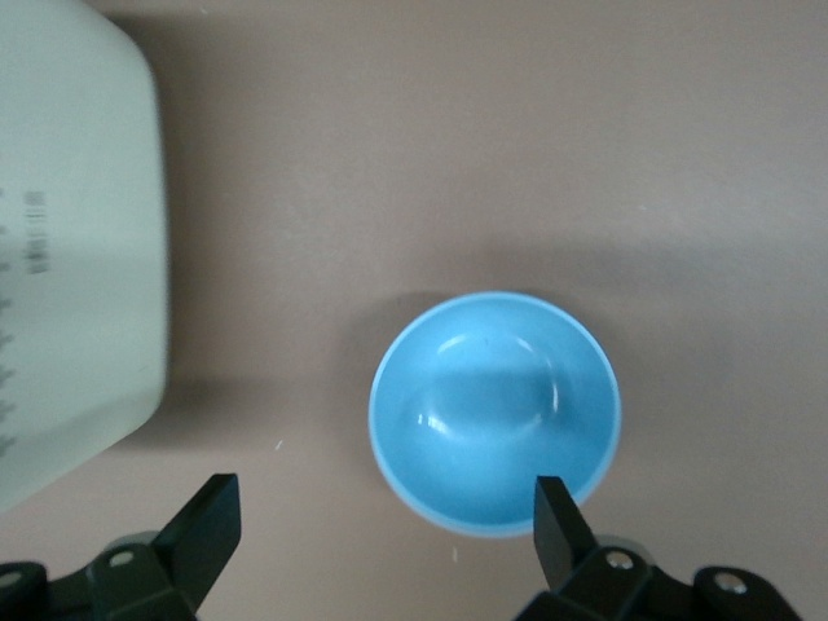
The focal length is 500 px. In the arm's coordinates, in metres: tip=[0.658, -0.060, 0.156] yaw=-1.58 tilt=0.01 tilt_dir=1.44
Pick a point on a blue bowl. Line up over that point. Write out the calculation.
Blue bowl: at (496, 388)
Going straight down, the gripper lands at: (402, 401)
Error right in the image ≈ 0.057 m
Error up in the image ≈ 0.004 m
Image right, in the arm's axes = (cos(yaw), sin(yaw)) = (cos(-1.58), sin(-1.58)) = (-0.009, -1.000)
Image up, in the arm's axes = (-sin(yaw), cos(yaw)) = (1.000, -0.009)
Move = error right * image right + error up * image up = 0.057 * (-0.009, -1.000) + 0.004 * (1.000, -0.009) = (0.003, -0.057) m
Target = tip + move = (0.658, -0.060) + (0.003, -0.057) = (0.661, -0.117) m
Distance to move = sqrt(0.003^2 + (-0.057)^2) = 0.057 m
Lined up before moving (within 0.02 m)? 0.057 >= 0.02, so no
